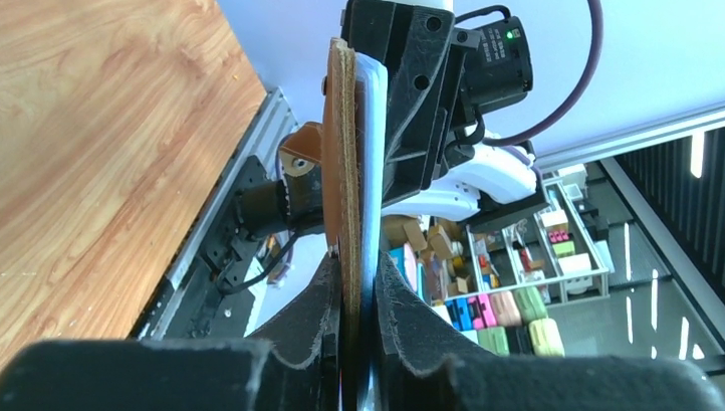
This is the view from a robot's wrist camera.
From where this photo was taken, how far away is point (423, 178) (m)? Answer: Roughly 0.254 metres
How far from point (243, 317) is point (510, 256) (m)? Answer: Roughly 4.521 metres
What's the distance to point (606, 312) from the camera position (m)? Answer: Roughly 4.332 metres
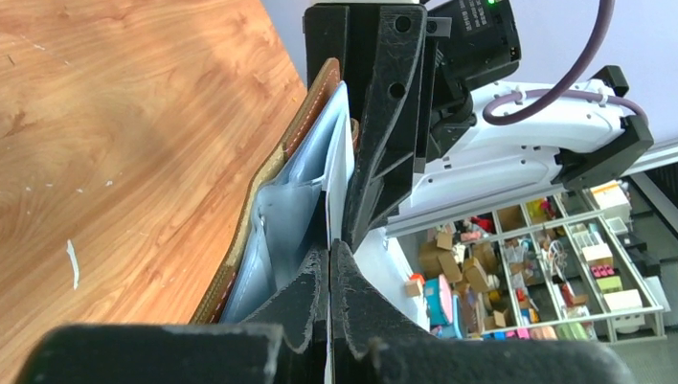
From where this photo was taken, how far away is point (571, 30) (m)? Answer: Roughly 0.672 metres
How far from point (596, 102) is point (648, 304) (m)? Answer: Roughly 4.404 metres
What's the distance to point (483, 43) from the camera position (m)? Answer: Roughly 0.274 metres
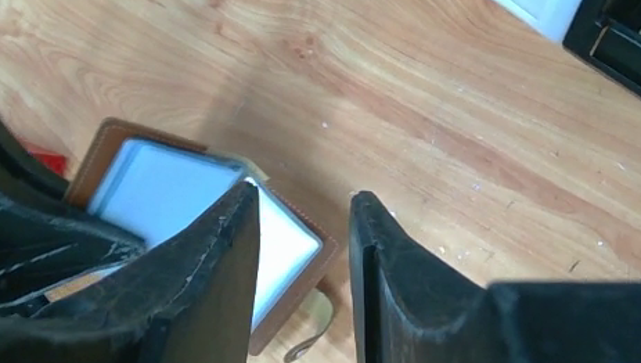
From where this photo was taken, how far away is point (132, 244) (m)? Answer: Roughly 0.330 metres
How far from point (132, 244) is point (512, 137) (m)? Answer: Roughly 0.217 metres
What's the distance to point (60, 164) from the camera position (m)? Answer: Roughly 0.486 metres
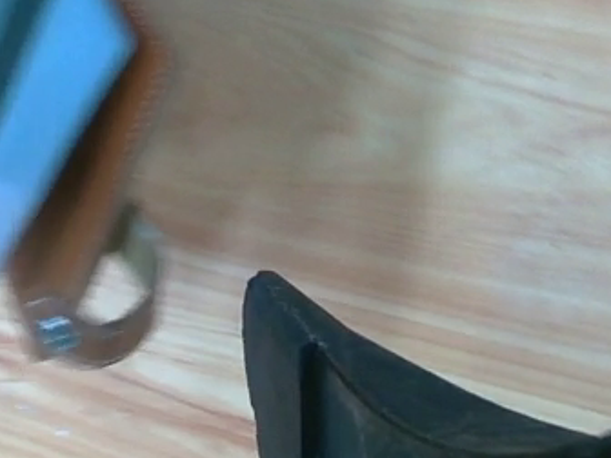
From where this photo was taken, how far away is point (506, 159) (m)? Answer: Roughly 0.241 metres
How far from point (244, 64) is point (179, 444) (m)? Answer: Roughly 0.132 metres
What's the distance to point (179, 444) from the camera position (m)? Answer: Roughly 0.273 metres
